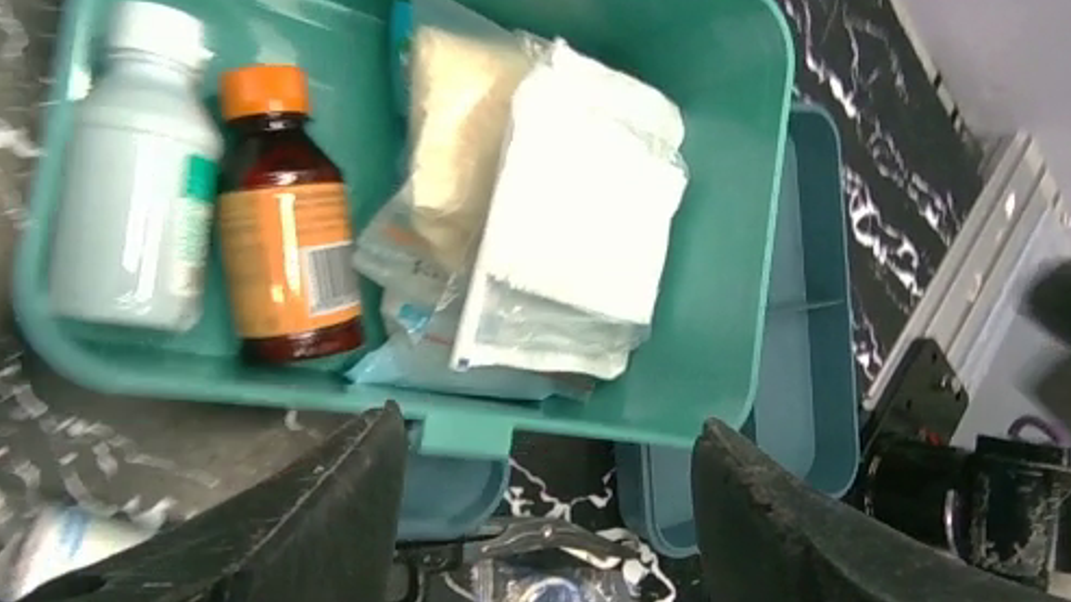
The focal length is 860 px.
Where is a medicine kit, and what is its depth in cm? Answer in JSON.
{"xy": [726, 164], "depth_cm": 31.2}
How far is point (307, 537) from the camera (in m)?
0.09
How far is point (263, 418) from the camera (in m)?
0.32
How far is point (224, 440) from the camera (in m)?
0.31
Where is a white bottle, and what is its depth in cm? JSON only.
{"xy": [133, 196], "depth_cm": 25.0}
